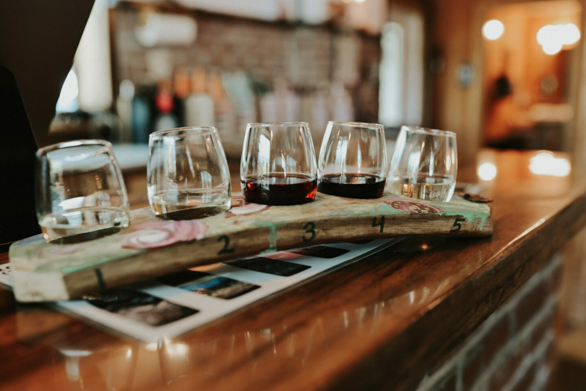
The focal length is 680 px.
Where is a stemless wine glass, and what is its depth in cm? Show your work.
Position in the image: (79, 192)
Endpoints: (69, 141), (90, 238)
Size in the image = sqrt((90 - 69)^2 + (238 - 141)^2) = 99 px
Real size ≈ 8.7 cm
Distance from the camera = focal length * real size / size in the image = 680 * 8.7 / 99 = 59.8 cm
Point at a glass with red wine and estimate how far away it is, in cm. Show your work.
Position in the image: (278, 164)
Endpoints: (275, 122), (281, 205)
Size in the image = sqrt((281 - 275)^2 + (205 - 122)^2) = 83 px
Real size ≈ 8.5 cm
Distance from the camera = focal length * real size / size in the image = 680 * 8.5 / 83 = 69.6 cm
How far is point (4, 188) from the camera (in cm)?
71.6
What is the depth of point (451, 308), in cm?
58.9
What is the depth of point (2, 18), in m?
0.724
